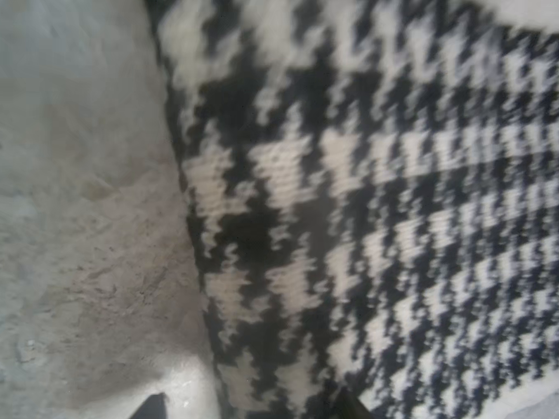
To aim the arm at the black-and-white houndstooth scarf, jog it 57 mm to the right and 70 mm up.
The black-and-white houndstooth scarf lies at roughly 96 mm from the camera.
